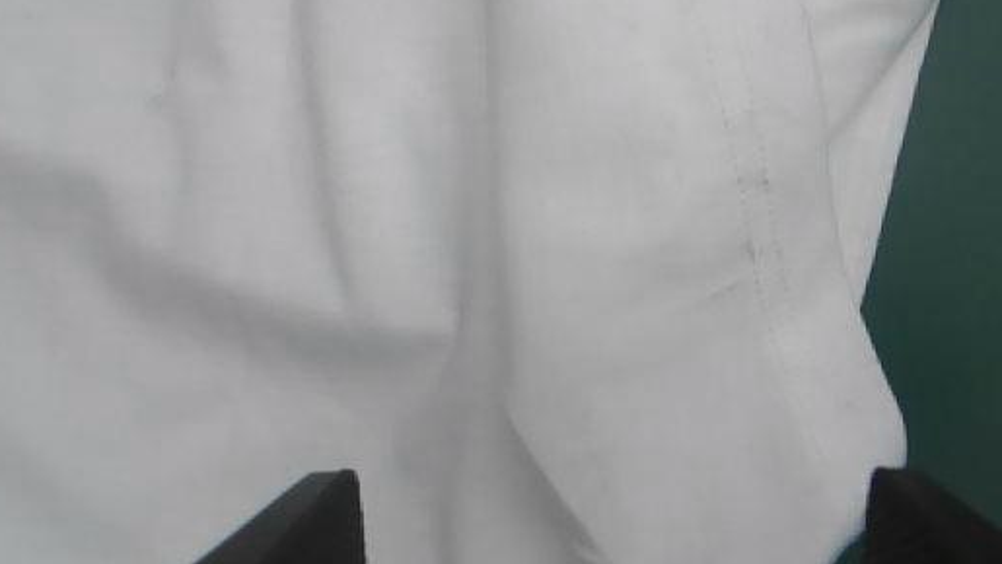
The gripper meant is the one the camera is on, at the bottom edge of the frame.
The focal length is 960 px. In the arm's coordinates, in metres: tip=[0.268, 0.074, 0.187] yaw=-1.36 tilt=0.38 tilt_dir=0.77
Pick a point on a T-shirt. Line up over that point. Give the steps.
T-shirt: pixel (269, 156)
Spot straight below the gripper: (692, 408)
Error right in the image ≈ -0.110 m
Error up in the image ≈ 0.058 m
Image right, in the arm's axes = (cos(yaw), sin(yaw)) = (cos(-1.36), sin(-1.36)) = (0.209, -0.978)
Image up, in the arm's axes = (-sin(yaw), cos(yaw)) = (0.978, 0.209)
Move = error right · image right + error up · image up = -0.110 · (0.209, -0.978) + 0.058 · (0.978, 0.209) = (0.034, 0.120) m
Target = tip + move = (0.268, 0.074) + (0.034, 0.120) = (0.302, 0.194) m
Length of the move = √(0.034² + 0.120²) = 0.125 m
Lined up before the move (within 0.02 m)? 0.125 ≥ 0.02, so no
